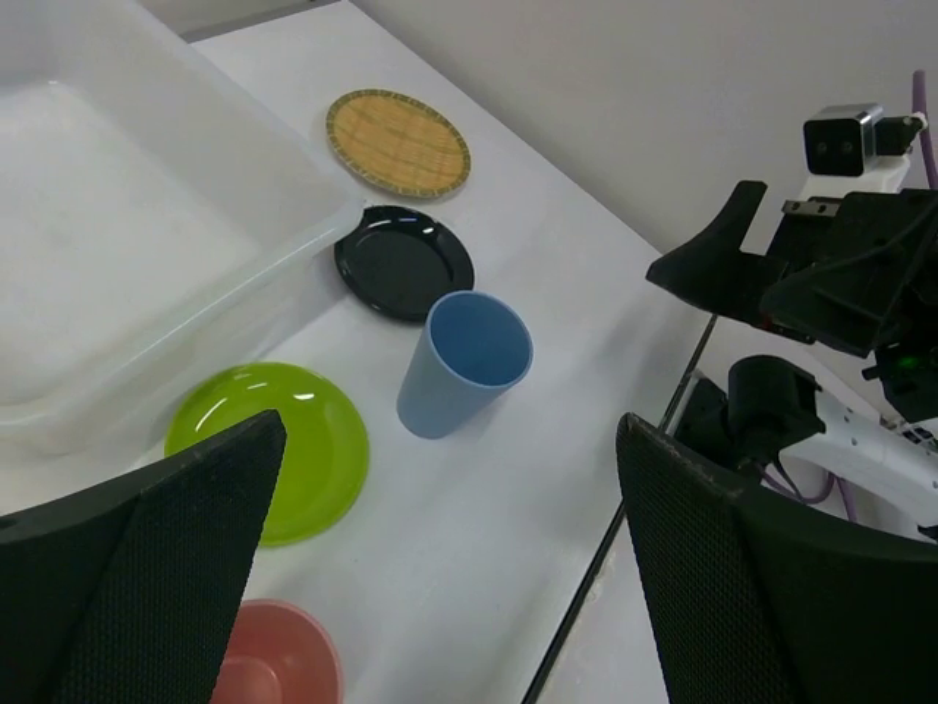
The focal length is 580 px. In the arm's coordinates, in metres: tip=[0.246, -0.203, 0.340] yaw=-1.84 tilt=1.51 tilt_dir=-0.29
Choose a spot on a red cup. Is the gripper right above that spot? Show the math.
Red cup: pixel (282, 659)
Where the gripper would land: (291, 635)
Gap right in the picture ≈ -0.009 m
Gap up in the picture ≈ -0.023 m
Picture right, in the arm's axes = (cos(yaw), sin(yaw)) = (cos(-1.84), sin(-1.84)) = (-0.266, -0.964)
Picture up, in the arm's axes = (-sin(yaw), cos(yaw)) = (0.964, -0.266)
Move = gap right × picture right + gap up × picture up = -0.009 × (-0.266, -0.964) + (-0.023) × (0.964, -0.266) = (-0.020, 0.015) m
New position = tip + move = (0.246, -0.203) + (-0.020, 0.015) = (0.226, -0.188) m
Distance to move = √((-0.020)² + 0.015²) = 0.025 m
Lined up (within 0.02 m)? 0.025 ≥ 0.02, so no
